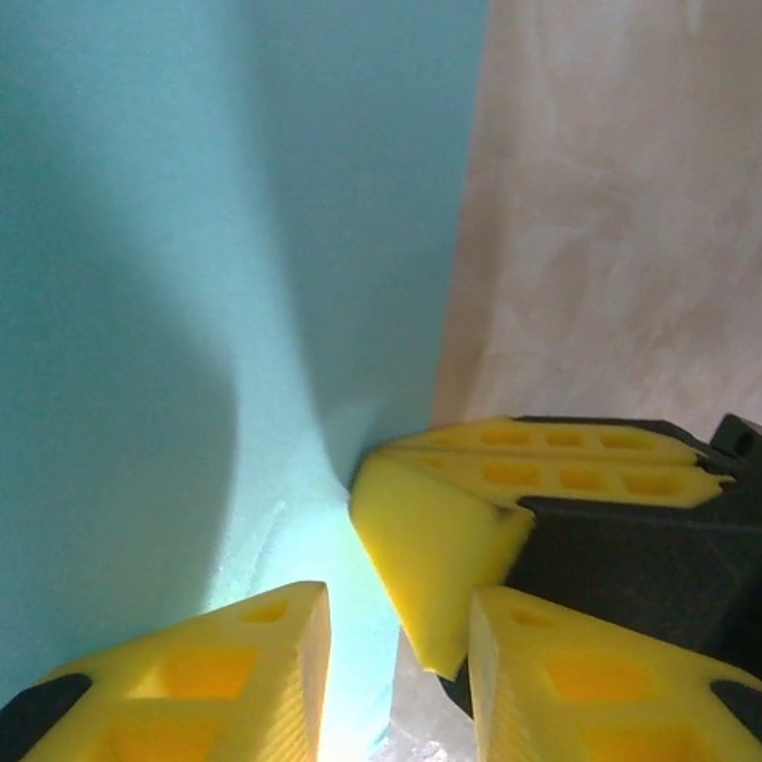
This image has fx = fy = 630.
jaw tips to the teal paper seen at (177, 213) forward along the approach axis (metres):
0.014
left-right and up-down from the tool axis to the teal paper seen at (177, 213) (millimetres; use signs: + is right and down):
[-29, -56]
